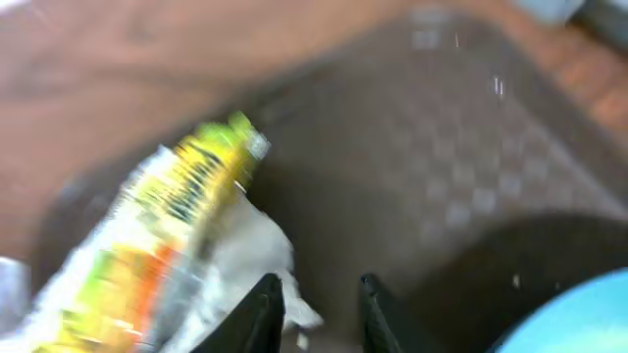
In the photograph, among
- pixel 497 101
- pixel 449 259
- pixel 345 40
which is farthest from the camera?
pixel 345 40

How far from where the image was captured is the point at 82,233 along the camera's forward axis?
7.05 inches

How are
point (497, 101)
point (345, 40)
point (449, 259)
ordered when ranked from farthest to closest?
point (345, 40)
point (497, 101)
point (449, 259)

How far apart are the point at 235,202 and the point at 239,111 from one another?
0.226ft

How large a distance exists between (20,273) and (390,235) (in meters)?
0.196

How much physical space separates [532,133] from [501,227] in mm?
61

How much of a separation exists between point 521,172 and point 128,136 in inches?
9.42

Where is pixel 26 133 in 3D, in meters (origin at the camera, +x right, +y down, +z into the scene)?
(-0.196, -0.029, 0.212)

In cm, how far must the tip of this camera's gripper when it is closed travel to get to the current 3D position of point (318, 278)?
7.1

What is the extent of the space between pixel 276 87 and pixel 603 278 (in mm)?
186

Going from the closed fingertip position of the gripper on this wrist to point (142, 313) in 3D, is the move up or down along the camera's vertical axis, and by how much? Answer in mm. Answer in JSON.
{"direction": "down", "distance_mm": 19}

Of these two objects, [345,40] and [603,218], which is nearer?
[603,218]

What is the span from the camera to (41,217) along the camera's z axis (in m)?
0.177

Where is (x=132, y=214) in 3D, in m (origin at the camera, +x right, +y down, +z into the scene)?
(-0.085, 0.017, 0.147)

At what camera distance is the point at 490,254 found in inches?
6.38

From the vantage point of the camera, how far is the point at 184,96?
214 mm

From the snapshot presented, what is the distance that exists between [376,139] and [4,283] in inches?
8.42

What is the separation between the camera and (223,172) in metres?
0.164

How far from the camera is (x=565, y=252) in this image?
0.524ft

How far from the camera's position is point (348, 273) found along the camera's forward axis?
0.539 ft

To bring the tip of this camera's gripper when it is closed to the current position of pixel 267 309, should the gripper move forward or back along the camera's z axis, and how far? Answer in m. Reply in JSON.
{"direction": "back", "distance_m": 0.018}

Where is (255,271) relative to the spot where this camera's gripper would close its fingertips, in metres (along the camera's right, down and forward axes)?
(-0.028, 0.011, 0.056)

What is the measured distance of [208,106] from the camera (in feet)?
0.687

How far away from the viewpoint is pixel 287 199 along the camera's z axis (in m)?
0.181

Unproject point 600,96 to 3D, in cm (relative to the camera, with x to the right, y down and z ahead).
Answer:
(17.2, -4.9, 19.2)

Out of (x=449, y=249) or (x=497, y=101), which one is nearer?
(x=449, y=249)
